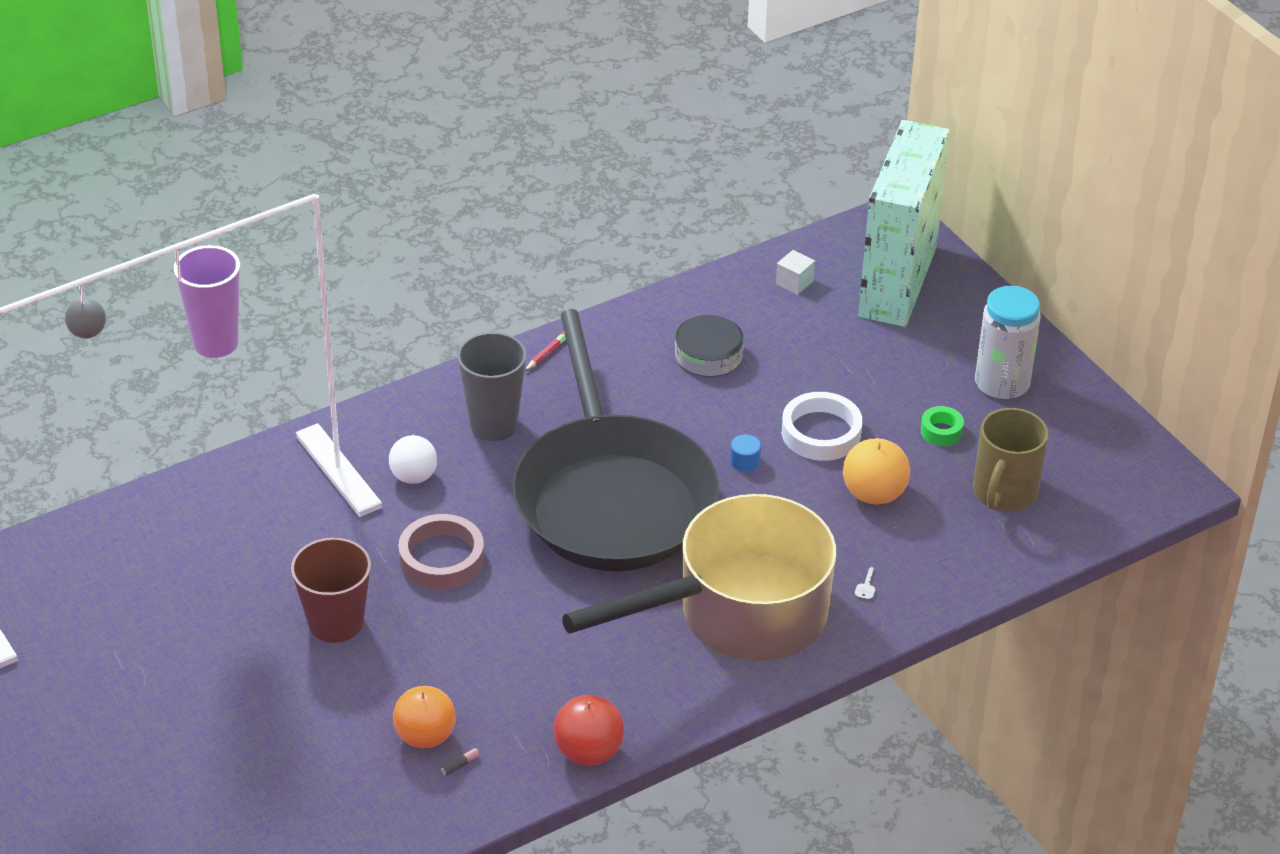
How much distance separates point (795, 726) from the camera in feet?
13.445

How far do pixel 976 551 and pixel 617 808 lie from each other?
3.418 feet

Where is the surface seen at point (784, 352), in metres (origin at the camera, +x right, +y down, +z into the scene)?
(0.181, -0.093, 3.371)

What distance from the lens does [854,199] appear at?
504.5cm

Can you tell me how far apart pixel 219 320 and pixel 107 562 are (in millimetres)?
357

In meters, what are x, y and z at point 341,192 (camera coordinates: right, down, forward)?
(-0.558, -0.438, 5.036)

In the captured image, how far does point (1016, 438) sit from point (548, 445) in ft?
1.818

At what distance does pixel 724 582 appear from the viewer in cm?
307.3

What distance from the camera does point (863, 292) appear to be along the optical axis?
3393 mm

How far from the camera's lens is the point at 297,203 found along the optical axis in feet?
9.525

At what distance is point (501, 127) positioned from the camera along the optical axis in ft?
17.032

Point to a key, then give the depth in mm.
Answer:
(865,588), 3070 mm

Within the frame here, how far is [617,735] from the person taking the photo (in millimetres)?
2848

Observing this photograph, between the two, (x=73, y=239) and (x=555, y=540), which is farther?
(x=73, y=239)

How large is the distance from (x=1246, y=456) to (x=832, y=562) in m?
0.542

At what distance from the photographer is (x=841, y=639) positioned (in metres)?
3.017

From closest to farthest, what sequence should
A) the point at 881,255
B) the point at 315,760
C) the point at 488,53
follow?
1. the point at 315,760
2. the point at 881,255
3. the point at 488,53

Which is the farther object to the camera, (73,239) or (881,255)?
(73,239)
